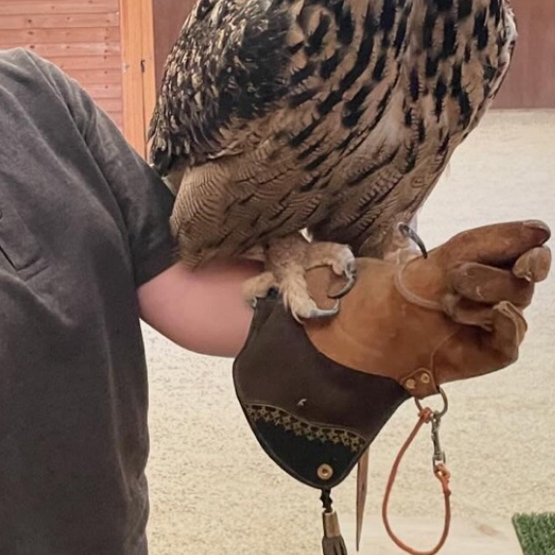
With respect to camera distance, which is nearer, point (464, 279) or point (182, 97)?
point (464, 279)

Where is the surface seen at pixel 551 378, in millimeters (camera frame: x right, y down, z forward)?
(823, 299, 3391)

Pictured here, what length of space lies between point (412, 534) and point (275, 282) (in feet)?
2.32

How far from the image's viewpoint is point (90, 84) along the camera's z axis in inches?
205

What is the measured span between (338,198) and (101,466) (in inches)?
14.7

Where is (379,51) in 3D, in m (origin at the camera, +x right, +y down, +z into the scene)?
(0.10, -0.22, 1.04)

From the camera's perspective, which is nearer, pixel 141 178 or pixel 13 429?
pixel 13 429

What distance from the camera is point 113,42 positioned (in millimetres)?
5153

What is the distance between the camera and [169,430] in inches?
121

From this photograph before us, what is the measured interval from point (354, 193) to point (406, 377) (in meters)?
0.20

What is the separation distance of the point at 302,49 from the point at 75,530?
1.65 feet

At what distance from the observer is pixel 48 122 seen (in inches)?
41.4

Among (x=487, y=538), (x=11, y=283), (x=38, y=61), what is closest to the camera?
(x=11, y=283)

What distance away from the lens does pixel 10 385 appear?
3.04 ft

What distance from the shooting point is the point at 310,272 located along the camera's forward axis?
1.16 m

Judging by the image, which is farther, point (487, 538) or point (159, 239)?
point (487, 538)

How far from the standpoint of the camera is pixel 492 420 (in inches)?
123

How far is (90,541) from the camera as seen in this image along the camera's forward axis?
1025 mm

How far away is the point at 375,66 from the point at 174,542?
165 centimetres

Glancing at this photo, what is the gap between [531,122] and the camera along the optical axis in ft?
28.4

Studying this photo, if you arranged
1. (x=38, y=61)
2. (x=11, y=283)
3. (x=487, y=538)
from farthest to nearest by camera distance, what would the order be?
(x=487, y=538)
(x=38, y=61)
(x=11, y=283)

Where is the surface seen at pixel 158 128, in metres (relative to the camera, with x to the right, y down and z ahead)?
(-0.15, -0.18, 1.31)

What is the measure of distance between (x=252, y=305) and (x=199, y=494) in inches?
63.2
